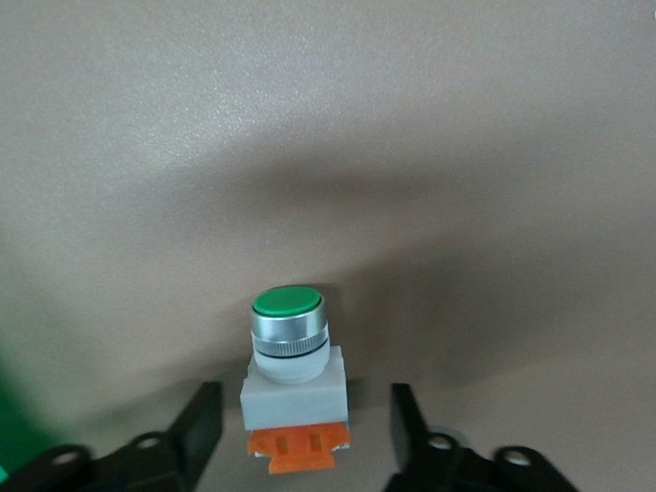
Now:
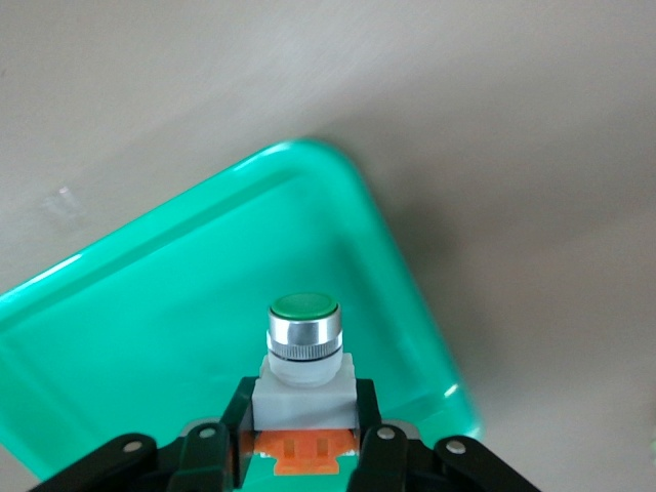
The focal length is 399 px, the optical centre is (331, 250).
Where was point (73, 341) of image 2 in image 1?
out of view
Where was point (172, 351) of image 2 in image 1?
out of view
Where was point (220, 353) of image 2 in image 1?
out of view
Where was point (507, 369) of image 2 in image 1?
out of view
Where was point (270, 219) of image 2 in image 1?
out of view
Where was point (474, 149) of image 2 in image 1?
[98, 249]
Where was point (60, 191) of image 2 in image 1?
out of view
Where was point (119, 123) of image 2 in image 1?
out of view
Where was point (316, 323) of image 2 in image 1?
moved
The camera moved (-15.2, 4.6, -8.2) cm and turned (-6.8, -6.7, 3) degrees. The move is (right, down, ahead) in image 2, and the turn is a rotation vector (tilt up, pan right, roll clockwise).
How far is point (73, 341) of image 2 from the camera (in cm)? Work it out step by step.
In image 1: out of view, so can't triangulate
Depth by eye ≈ 29.0 cm
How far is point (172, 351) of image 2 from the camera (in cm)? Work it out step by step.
In image 1: out of view, so can't triangulate
Depth by eye ≈ 29.0 cm
